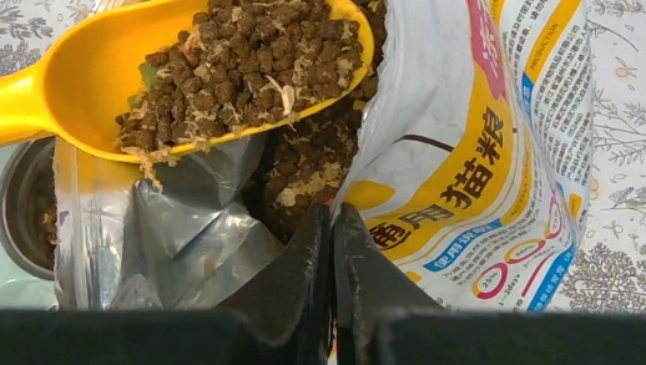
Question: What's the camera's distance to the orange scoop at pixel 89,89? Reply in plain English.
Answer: Roughly 0.202 meters.

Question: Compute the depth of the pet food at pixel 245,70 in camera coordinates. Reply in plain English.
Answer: Maybe 0.190 meters.

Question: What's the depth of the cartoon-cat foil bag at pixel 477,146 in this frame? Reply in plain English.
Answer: About 0.150 meters.

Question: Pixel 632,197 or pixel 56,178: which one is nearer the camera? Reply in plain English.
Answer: Pixel 56,178, it seems.

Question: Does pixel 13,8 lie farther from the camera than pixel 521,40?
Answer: Yes.

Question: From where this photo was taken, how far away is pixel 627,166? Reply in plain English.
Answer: Pixel 627,166 sits about 0.395 meters away.

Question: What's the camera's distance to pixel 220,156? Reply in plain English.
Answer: It's about 0.230 meters away.

